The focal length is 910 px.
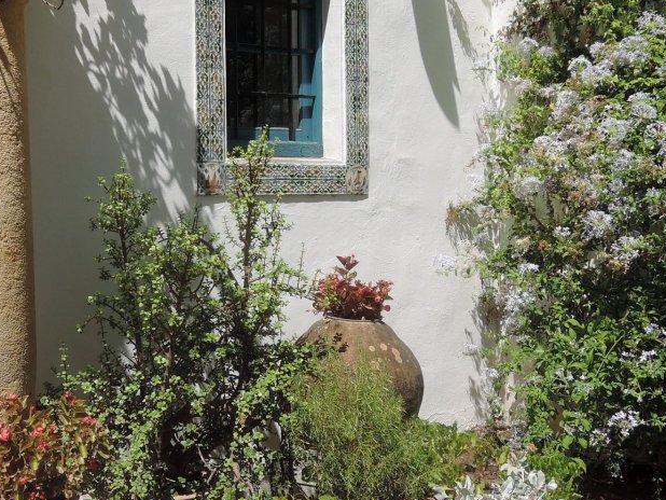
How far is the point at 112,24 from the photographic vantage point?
14.5ft

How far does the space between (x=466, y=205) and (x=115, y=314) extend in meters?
2.48

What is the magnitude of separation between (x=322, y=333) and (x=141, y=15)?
1.87 m

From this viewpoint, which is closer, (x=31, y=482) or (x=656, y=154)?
(x=31, y=482)

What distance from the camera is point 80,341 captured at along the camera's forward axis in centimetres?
436

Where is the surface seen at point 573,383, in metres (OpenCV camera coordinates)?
(1.18, 0.65, 4.60)

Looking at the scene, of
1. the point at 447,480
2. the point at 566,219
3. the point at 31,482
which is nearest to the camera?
the point at 31,482

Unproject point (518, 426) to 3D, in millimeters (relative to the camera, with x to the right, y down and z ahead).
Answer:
(1070, 1016, 5402)

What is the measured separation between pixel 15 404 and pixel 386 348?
1923 millimetres

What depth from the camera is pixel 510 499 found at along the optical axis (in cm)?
386

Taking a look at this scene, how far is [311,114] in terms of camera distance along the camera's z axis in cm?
552

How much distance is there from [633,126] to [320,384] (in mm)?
2068

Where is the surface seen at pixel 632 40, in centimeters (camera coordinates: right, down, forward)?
(159, -112, 491)

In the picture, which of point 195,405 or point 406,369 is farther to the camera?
point 406,369

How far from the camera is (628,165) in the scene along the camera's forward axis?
4643mm

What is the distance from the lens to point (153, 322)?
155 inches

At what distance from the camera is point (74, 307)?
434 cm

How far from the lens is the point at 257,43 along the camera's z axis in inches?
208

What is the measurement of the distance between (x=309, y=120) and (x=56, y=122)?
1.73m

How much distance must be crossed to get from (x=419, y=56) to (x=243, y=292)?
237cm

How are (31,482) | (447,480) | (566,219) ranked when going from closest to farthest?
1. (31,482)
2. (447,480)
3. (566,219)

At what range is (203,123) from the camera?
4.75 metres
